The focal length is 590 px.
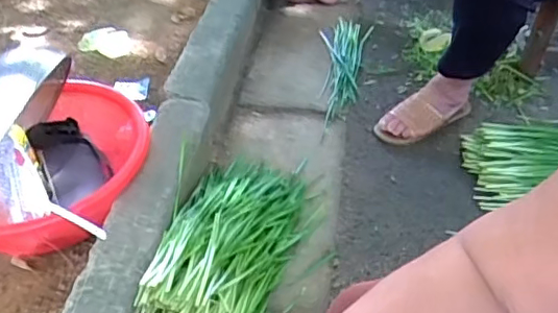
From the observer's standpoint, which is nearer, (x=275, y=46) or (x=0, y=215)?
(x=0, y=215)

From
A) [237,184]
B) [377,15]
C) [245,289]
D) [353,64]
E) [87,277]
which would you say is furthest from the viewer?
[377,15]

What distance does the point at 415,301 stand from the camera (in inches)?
12.73

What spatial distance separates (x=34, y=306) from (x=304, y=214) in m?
0.45

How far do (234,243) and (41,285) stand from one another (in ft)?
1.00

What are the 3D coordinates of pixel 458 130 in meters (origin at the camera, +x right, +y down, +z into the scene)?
(0.372, -0.053, 1.204)

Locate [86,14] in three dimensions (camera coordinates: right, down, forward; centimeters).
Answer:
(-51.4, -38.1, 160.7)

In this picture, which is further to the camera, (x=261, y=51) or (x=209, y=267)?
(x=261, y=51)

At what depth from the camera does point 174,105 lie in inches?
43.25

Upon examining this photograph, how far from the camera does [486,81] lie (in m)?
1.30

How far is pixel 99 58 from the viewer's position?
4.699 ft

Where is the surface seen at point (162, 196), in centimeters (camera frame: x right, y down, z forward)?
(-18.5, 6.3, 95.2)

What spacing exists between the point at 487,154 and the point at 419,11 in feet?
1.93

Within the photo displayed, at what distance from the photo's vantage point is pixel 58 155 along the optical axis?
107.0cm

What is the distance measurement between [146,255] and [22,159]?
0.727ft

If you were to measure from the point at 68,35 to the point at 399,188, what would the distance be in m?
0.91

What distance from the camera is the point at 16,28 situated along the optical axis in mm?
1539

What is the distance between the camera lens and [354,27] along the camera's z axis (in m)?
1.58

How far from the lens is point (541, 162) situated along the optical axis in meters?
1.07

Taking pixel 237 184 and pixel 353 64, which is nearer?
pixel 237 184

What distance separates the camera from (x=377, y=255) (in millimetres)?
991

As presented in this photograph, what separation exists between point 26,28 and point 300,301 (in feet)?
3.39

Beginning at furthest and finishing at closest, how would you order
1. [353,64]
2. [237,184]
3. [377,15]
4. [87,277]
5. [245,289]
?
[377,15] > [353,64] > [237,184] > [245,289] > [87,277]
